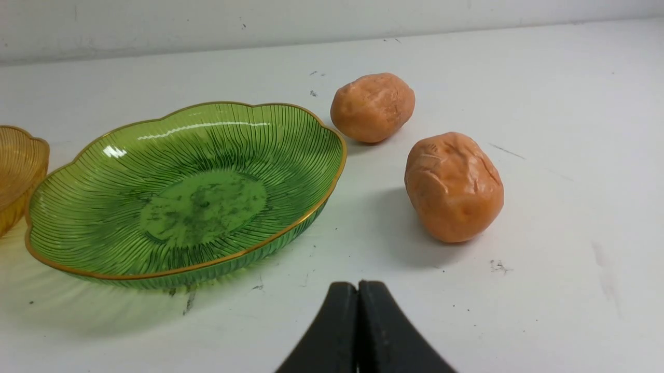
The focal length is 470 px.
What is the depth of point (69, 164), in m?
0.392
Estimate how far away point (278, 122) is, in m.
0.440
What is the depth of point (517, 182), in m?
0.381
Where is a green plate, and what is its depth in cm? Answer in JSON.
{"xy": [197, 188], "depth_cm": 41.3}
